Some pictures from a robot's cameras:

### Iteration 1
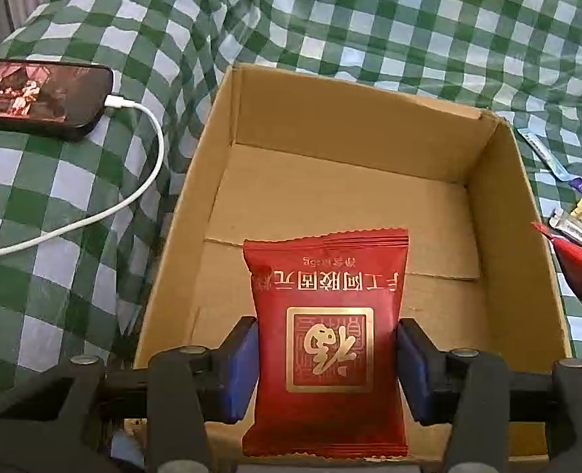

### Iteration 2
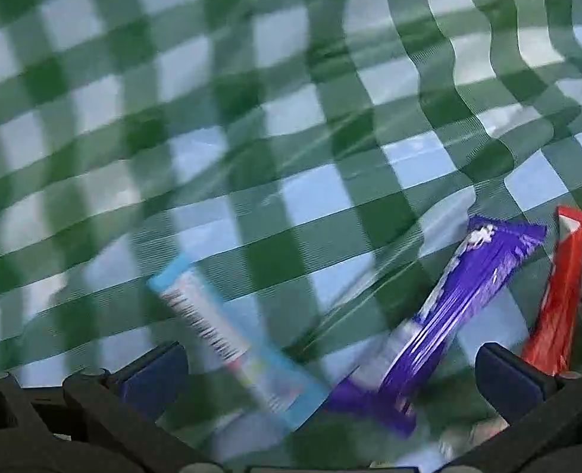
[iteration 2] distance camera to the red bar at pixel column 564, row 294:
7 inches
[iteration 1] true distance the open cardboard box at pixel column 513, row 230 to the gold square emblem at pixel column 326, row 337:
12 inches
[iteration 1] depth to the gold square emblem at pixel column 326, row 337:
6 inches
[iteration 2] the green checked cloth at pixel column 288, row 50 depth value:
9 inches
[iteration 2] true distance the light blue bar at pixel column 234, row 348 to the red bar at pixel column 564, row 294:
6 inches
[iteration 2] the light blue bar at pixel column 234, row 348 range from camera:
8 inches
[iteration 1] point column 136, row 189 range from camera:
15 inches
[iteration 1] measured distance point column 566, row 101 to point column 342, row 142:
16 inches
